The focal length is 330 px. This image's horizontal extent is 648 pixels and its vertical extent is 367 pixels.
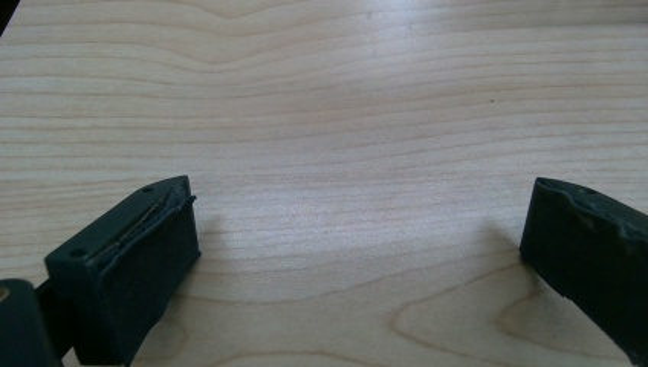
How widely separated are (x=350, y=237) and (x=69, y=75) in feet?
0.399

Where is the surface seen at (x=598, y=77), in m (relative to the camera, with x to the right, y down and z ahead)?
(0.101, -0.039, 0.121)

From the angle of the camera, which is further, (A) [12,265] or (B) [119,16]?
(B) [119,16]

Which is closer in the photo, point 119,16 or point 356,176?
point 356,176

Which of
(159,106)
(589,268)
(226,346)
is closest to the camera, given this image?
(589,268)

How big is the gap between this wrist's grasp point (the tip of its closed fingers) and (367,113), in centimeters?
2.7

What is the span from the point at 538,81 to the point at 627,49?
0.040m

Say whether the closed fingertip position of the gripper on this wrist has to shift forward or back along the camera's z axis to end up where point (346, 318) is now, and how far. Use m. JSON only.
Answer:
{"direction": "back", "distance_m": 0.022}

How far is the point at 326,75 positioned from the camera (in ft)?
0.404

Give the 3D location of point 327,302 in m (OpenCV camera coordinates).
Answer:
(0.001, 0.033, 0.092)

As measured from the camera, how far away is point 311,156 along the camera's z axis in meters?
0.110

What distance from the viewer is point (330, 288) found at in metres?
0.093

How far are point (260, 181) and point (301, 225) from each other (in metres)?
0.020

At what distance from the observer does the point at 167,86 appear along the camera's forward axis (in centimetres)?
12.2

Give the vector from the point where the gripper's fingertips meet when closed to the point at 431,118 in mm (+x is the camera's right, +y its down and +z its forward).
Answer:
(27, -25, 4)

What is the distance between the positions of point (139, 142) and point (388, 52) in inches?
3.78

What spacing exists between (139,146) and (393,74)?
0.093 m

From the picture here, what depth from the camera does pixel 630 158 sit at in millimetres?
108

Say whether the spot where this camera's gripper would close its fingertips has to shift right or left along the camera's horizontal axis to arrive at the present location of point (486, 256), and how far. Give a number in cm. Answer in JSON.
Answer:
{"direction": "right", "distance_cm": 3.7}

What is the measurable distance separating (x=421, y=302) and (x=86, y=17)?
16.8 cm

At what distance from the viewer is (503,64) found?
4.89 inches

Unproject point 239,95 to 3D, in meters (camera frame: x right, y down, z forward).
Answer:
(-0.031, -0.032, 0.120)

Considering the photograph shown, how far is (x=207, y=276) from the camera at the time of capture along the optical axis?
95mm

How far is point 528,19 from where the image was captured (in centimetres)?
13.3

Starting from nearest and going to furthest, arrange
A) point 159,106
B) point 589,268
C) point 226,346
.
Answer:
point 589,268 < point 226,346 < point 159,106

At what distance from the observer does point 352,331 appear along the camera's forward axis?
89 mm

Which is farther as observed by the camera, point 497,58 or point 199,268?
point 497,58
